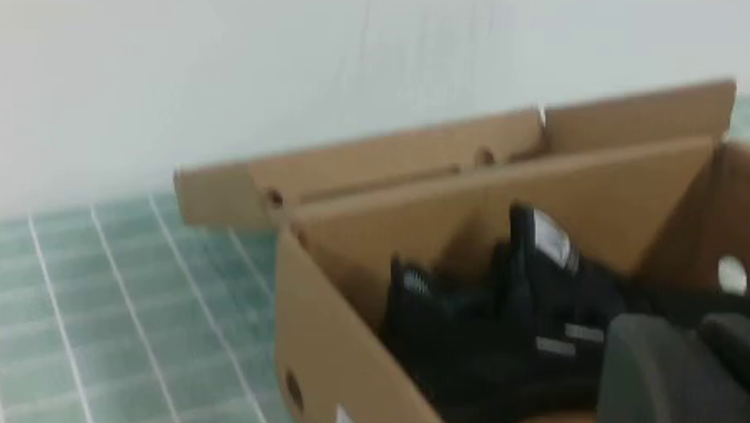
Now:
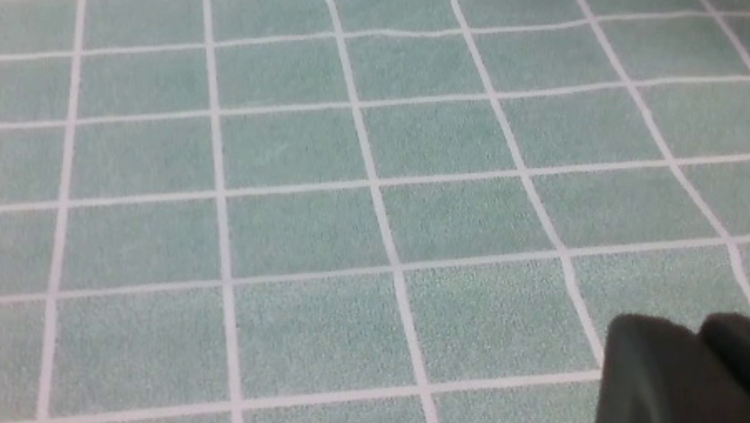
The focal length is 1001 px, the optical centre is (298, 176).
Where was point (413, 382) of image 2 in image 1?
out of view
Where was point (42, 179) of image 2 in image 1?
out of view
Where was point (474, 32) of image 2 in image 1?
out of view
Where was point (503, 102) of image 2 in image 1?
out of view
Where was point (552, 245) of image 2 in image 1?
out of view
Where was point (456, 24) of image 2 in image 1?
out of view
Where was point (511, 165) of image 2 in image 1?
out of view
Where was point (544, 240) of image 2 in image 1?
out of view
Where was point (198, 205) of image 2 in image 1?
out of view
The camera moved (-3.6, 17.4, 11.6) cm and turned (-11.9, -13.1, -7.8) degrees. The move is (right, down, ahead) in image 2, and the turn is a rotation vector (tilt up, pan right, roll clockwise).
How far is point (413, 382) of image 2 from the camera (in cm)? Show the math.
In image 1: out of view, so can't triangulate
Depth by eye ≈ 25.2 cm
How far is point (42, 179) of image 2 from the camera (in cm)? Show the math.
In image 1: out of view, so can't triangulate
Depth by eye ≈ 30.9 cm
